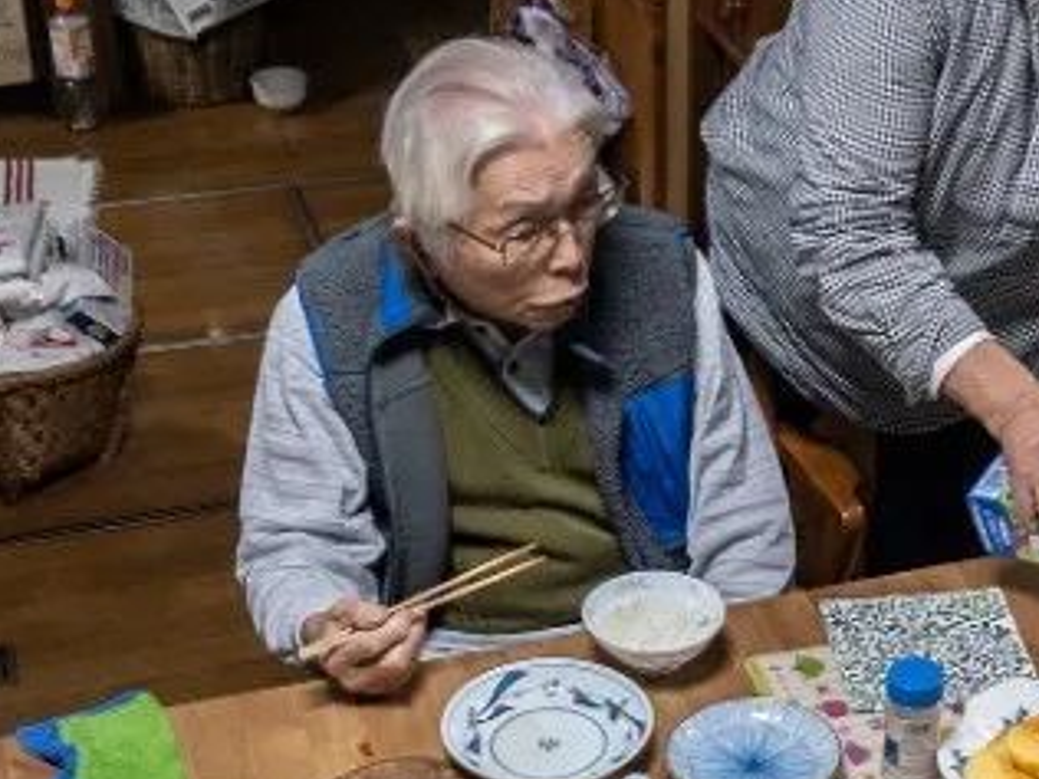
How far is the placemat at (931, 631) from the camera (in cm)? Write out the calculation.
Endpoints: (830, 664), (1029, 651)
Actual span ≈ 19.1 cm
Span in pixels = √((1029 - 830)² + (664 - 651)²) = 199 px
Focal length ≈ 2160 px
Depth = focal length · actual span / span in pixels = 2160 · 19.1 / 199 = 207.3 cm
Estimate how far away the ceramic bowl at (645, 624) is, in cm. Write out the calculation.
Endpoints: (581, 624), (726, 624)
Actual span ≈ 13.7 cm
Span in pixels = 726 - 581 = 145 px
Depth = focal length · actual span / span in pixels = 2160 · 13.7 / 145 = 204.1 cm
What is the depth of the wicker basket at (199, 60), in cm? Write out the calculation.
Endpoints: (130, 50), (267, 38)
Actual span ≈ 33.2 cm
Span in pixels = √((267 - 130)² + (50 - 38)²) = 138 px
Depth = focal length · actual span / span in pixels = 2160 · 33.2 / 138 = 519.7 cm
